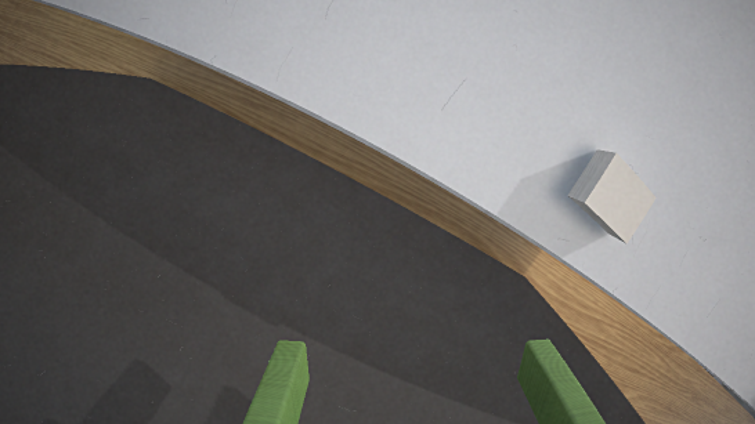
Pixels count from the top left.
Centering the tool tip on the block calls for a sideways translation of 4.0 inches right.
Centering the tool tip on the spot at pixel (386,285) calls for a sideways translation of 0.2 inches left.
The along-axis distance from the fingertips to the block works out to 1.8 inches.
